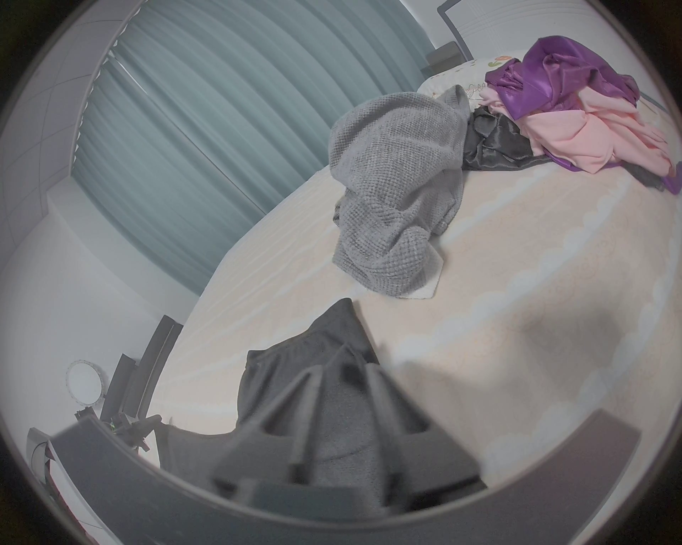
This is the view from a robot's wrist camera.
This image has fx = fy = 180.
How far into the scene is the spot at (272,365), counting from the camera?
15.3 cm.
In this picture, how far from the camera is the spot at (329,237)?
28.3 cm.
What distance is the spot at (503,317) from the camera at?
8.5 cm.
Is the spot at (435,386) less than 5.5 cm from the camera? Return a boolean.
False
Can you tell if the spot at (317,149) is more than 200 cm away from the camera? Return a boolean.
False
